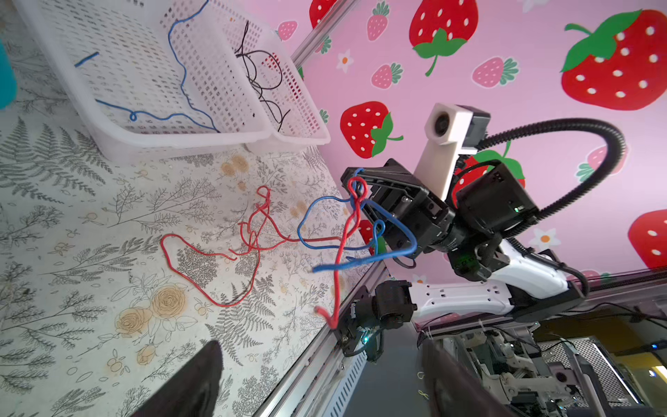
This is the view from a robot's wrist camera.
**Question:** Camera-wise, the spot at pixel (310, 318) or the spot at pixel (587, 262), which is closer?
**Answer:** the spot at pixel (310, 318)

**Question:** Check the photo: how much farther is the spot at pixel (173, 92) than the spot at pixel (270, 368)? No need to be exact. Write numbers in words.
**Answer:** six centimetres

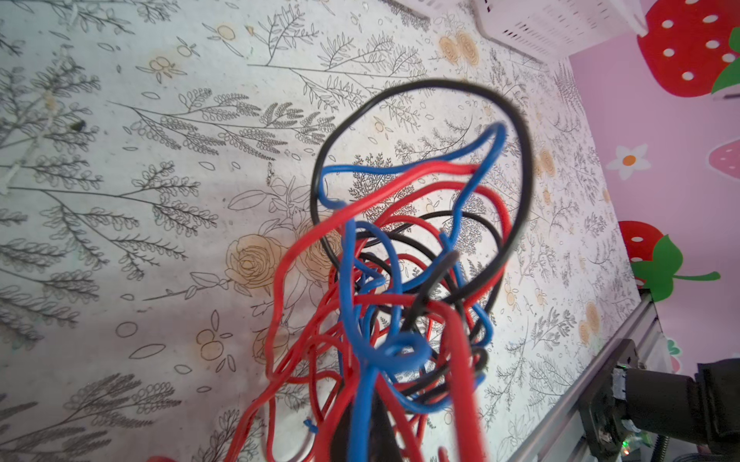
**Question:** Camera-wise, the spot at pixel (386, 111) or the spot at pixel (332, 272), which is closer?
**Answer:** the spot at pixel (332, 272)

